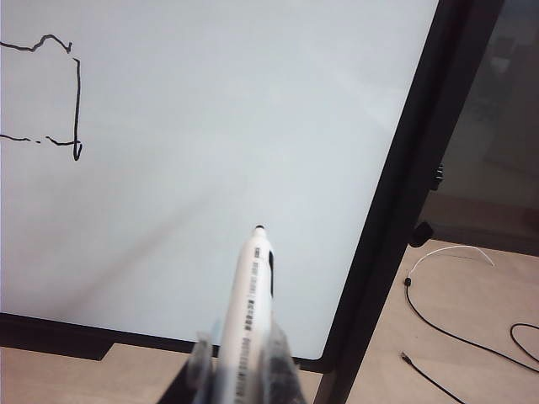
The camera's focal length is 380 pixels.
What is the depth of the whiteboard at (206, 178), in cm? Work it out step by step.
Real span ≈ 30.7 cm
Edge pixels: (6, 178), (378, 179)
Apparent span = √((378 - 6)² + (179 - 178)²) = 372 px
Depth = focal length × real span / apparent span = 380 × 30.7 / 372 = 31.4 cm
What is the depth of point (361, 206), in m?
0.322
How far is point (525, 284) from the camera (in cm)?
199.9
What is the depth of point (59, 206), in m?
0.328
